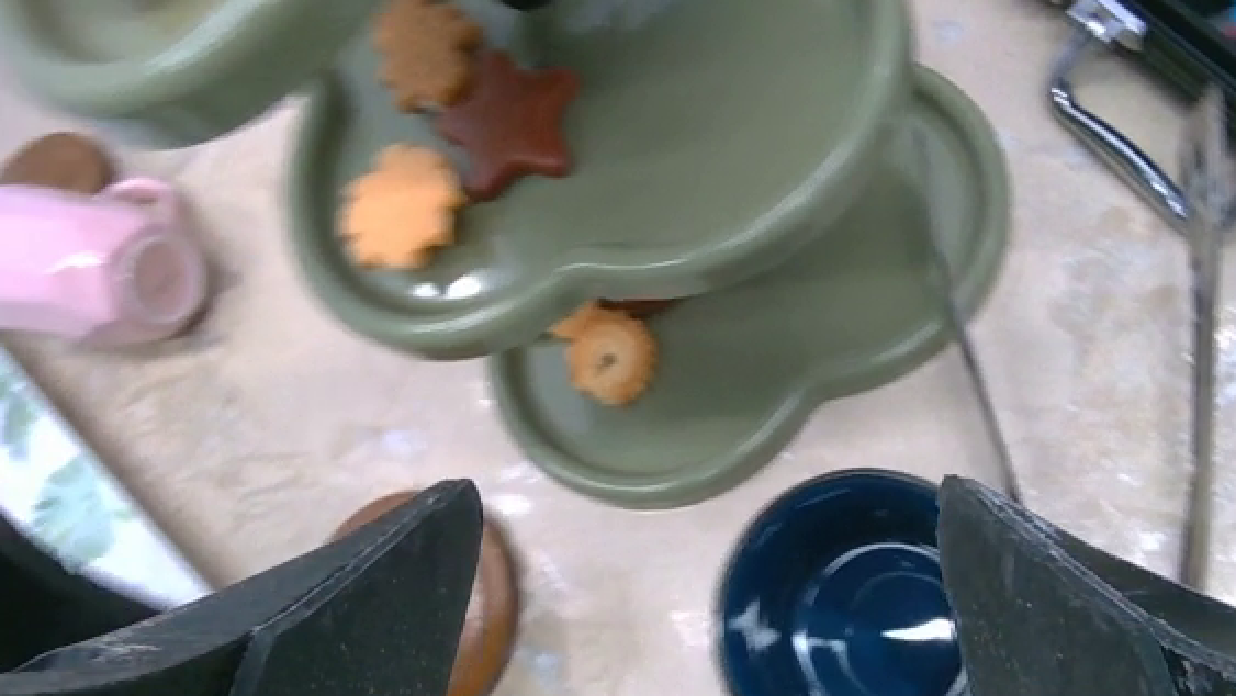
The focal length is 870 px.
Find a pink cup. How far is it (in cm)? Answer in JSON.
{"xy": [95, 271], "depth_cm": 42.8}
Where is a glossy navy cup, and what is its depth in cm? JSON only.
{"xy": [833, 618], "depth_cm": 31.6}
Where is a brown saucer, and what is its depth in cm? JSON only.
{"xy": [490, 618], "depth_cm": 37.0}
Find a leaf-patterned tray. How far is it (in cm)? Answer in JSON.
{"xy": [51, 486], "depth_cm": 47.6}
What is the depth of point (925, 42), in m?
0.404
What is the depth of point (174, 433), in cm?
47.0
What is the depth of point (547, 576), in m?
0.378
